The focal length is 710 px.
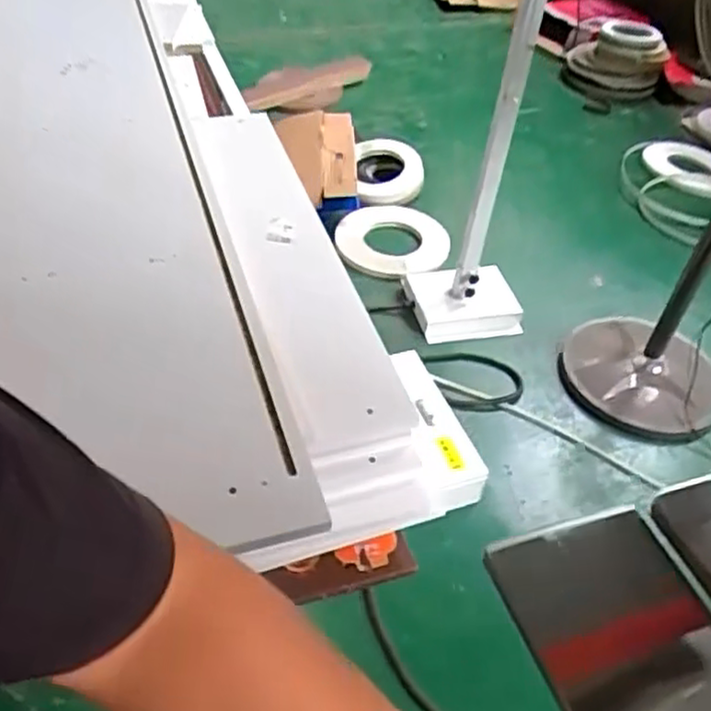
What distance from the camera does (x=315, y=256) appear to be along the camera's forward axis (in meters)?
1.056

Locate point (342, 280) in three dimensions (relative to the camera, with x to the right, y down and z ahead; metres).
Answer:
(-0.019, -0.110, 1.052)

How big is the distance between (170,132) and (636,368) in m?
1.481

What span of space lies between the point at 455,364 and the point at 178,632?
5.848ft

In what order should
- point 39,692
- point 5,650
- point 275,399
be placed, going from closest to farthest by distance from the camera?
point 5,650 → point 275,399 → point 39,692

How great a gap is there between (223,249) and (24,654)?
2.407ft

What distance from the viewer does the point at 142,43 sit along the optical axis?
138.4 centimetres

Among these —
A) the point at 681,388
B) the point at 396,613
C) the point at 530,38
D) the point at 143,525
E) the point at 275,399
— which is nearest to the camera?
the point at 143,525

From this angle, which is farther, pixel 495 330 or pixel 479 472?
pixel 495 330

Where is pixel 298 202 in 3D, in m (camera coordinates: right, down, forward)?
(-0.089, -0.239, 1.107)

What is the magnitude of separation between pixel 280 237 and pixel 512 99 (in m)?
0.989

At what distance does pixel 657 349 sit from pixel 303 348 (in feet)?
4.199

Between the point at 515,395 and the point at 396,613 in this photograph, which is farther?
the point at 515,395

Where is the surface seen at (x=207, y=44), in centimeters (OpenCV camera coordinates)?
(-35.5, -74.6, 168.0)

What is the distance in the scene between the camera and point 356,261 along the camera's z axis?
2408 mm

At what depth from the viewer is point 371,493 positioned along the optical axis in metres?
0.810

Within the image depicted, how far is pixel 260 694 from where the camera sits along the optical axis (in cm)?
31.6

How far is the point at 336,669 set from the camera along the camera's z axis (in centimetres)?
33.8

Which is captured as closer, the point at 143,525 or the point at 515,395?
the point at 143,525

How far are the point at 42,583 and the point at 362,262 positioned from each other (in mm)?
2243

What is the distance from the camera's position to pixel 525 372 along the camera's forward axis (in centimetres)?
203.5

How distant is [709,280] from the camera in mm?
1847

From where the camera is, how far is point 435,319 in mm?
2230
